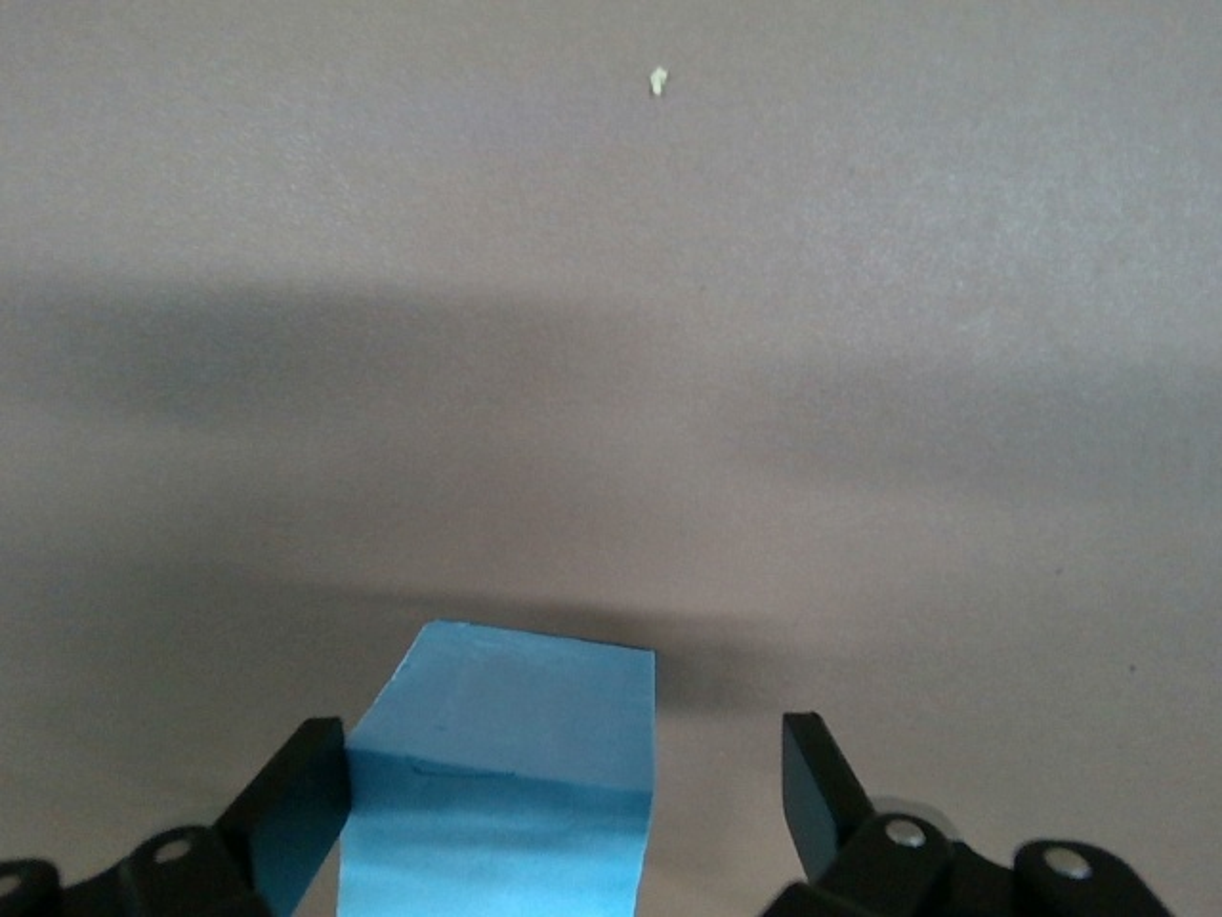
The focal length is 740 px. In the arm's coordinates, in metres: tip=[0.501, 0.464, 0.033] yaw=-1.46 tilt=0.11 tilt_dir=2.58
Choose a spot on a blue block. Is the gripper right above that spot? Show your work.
Blue block: pixel (503, 753)
Where the gripper would land: (567, 730)
Error right in the picture: about -0.009 m
Error up in the picture: about 0.010 m (as if seen from straight overhead; perspective puts the point's pixel below the landing spot)
Picture right, in the arm's axes = (cos(yaw), sin(yaw)) = (cos(-1.46), sin(-1.46)) = (0.111, -0.994)
Picture up, in the arm's axes = (-sin(yaw), cos(yaw)) = (0.994, 0.111)
Move = error right * picture right + error up * picture up = -0.009 * (0.111, -0.994) + 0.010 * (0.994, 0.111) = (0.009, 0.010) m
Goal = tip + move = (0.501, 0.464) + (0.009, 0.010) = (0.510, 0.474) m
Distance to move = sqrt(0.009^2 + 0.010^2) = 0.013 m
Lined up (within 0.02 m)? 0.013 < 0.02, so yes
